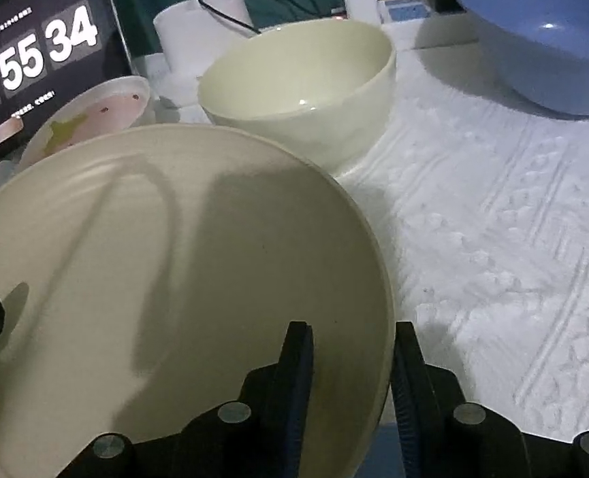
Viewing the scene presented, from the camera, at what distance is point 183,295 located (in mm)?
163

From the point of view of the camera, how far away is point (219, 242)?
0.559 feet

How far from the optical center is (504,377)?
0.499 ft

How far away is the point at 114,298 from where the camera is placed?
0.552ft

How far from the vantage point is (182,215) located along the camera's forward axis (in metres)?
0.18

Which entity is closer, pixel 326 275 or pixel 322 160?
pixel 326 275

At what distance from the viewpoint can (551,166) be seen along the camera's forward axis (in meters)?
0.21

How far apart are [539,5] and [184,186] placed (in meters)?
0.29

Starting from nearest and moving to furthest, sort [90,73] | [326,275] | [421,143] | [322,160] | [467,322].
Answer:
[326,275], [467,322], [322,160], [421,143], [90,73]

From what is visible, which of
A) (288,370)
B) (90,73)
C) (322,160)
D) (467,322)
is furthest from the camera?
(90,73)

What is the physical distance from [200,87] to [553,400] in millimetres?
245

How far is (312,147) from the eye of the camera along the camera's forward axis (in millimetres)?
214

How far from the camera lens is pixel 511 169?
0.22 m

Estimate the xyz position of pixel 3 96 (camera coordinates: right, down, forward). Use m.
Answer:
(-0.328, -0.150, 0.361)

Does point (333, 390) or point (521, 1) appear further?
point (521, 1)

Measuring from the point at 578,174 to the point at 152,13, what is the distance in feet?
1.50

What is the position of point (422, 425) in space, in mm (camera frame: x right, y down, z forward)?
(24, 37, 74)

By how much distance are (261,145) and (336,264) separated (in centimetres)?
6.2

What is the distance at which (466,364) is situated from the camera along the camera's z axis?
16.1cm

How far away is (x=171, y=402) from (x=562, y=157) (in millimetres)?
242

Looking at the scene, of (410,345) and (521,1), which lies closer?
(410,345)

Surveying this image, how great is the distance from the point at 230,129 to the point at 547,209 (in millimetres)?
167

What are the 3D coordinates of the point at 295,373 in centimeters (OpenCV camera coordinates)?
(0.0, 3.1, 9.4)
